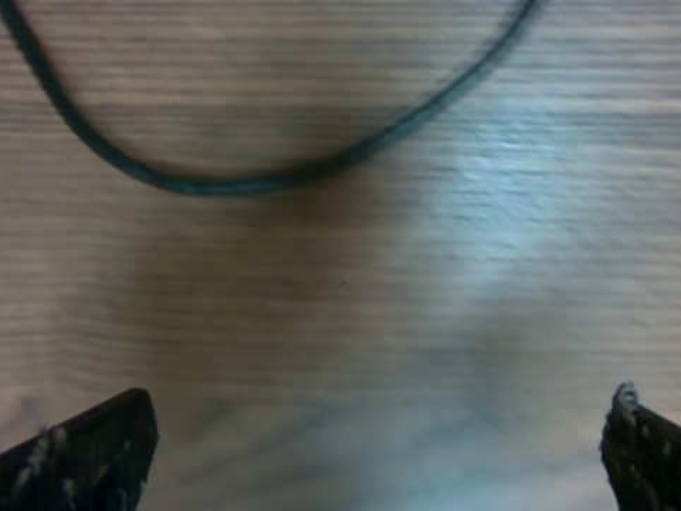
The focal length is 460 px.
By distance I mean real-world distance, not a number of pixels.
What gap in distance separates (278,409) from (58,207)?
91 mm

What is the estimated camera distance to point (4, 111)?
0.14m

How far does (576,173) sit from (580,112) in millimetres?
17

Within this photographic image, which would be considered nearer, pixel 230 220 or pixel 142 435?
pixel 142 435

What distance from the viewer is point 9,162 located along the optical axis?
0.15 meters

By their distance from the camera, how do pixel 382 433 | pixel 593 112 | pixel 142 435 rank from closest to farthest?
pixel 142 435, pixel 593 112, pixel 382 433

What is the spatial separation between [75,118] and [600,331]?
16.9cm

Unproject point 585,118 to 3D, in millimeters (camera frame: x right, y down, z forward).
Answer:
(70, -39, 125)

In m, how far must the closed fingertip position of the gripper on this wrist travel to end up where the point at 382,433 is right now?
0.06

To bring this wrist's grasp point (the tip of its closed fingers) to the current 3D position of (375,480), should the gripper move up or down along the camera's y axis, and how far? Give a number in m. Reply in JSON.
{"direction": "down", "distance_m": 0.039}

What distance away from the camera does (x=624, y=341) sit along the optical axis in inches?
5.23

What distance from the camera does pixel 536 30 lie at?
0.12m

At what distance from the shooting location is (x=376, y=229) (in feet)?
0.45

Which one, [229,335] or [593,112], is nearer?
[593,112]

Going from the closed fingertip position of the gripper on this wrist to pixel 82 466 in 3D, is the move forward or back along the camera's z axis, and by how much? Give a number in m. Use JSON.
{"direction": "back", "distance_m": 0.017}

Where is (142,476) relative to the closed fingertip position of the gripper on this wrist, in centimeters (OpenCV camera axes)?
(-4.8, 1.0, 0.1)

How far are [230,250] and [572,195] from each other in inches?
4.05

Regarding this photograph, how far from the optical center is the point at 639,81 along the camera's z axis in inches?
4.81

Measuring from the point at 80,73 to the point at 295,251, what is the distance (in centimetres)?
8.1

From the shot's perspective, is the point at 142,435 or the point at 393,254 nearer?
the point at 142,435

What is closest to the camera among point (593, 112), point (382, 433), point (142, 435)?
point (142, 435)

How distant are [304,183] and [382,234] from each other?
0.090 ft

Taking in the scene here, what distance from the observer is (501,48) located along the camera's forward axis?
126mm

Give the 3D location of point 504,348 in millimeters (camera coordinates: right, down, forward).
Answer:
(50, 29, 138)

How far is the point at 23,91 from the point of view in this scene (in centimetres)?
14.4

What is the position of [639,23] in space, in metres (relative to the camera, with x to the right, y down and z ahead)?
(0.083, -0.065, 0.120)

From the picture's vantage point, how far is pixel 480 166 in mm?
131
